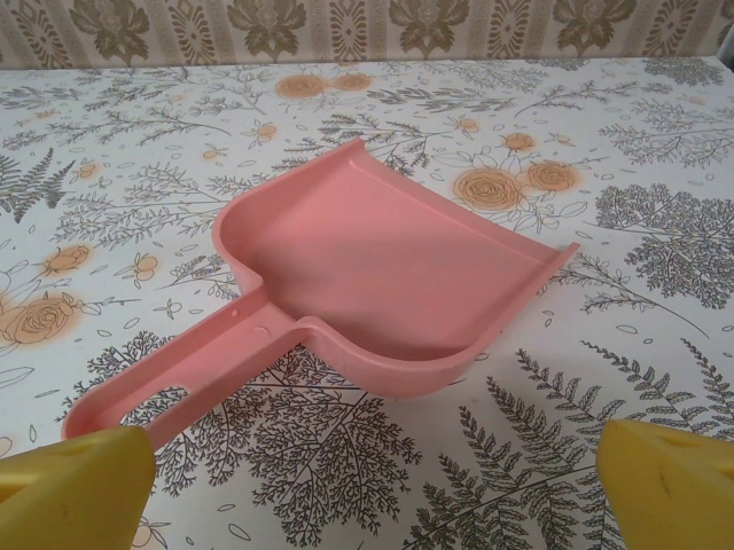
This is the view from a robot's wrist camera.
Project the fingertip-to-pink plastic dustpan vector onto the approach axis: how long is it?
(1) 13.6 centimeters
(2) 22.6 centimeters
(3) 8.2 centimeters
Answer: 1
Give me the side offset to the pink plastic dustpan, measured from the fingertips.
Answer: 0.6 centimeters left
